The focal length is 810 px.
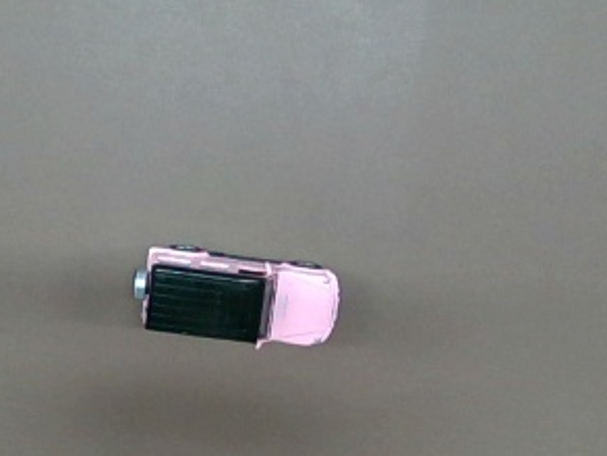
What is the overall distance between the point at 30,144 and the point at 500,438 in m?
0.378

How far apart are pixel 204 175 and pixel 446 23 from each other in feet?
0.606

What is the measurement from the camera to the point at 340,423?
556 millimetres

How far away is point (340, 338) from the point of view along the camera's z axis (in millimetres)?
550

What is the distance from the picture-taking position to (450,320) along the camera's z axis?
0.554m

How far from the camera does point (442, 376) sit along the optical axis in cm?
55.8

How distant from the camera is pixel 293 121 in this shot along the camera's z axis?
1.744ft

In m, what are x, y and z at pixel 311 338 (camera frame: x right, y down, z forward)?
(0.004, 0.071, 0.511)

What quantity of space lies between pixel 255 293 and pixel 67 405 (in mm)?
166

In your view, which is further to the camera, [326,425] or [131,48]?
[326,425]

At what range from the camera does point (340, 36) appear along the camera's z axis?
52.8cm

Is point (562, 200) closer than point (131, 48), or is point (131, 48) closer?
point (131, 48)

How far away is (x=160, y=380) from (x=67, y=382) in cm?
6.4

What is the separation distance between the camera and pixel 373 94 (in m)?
0.534

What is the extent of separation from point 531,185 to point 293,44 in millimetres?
183

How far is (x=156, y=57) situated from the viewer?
52.0 cm

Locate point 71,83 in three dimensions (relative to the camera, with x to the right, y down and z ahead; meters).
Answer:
(-0.152, -0.094, 0.517)

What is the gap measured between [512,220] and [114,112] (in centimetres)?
27.3

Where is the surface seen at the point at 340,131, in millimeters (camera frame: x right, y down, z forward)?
(23, -63, 535)

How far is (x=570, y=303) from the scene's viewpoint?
1.835 feet
